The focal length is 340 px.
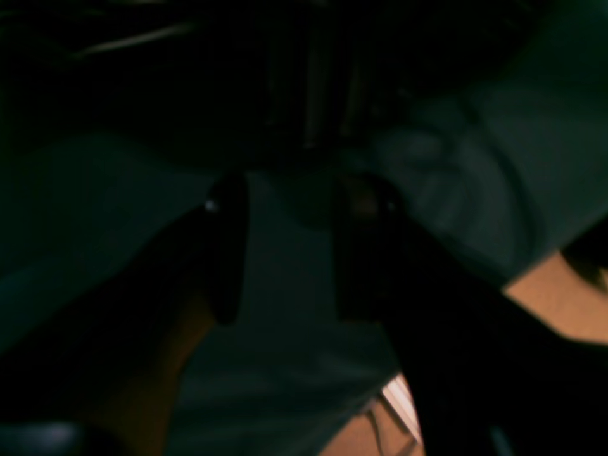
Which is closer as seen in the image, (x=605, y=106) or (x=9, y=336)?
(x=9, y=336)

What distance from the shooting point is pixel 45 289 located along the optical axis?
0.21m

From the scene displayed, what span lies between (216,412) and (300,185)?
15.3 centimetres

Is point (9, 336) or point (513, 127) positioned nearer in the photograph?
point (9, 336)

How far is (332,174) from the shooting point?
0.24 meters

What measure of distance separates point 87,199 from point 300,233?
0.14 metres

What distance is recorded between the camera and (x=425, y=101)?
26.2 centimetres

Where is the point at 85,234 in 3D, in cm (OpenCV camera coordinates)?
(-13.8, 0.4, 21.5)

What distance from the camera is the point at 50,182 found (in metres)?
0.22

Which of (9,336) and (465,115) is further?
(465,115)

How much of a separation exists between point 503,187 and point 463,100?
0.241 ft

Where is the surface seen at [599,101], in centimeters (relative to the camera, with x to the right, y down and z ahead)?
(24.2, -10.4, 28.0)

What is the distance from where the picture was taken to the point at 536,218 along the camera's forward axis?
0.25 meters

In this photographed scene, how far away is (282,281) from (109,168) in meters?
0.14

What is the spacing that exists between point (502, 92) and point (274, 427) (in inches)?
11.57

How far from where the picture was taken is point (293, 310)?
8.74 inches

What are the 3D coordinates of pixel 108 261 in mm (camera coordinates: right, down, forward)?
(-122, 21, 214)

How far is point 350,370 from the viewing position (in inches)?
8.63

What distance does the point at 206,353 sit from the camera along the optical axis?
0.691 ft

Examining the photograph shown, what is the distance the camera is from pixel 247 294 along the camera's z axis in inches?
8.68

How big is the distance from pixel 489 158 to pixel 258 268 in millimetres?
190
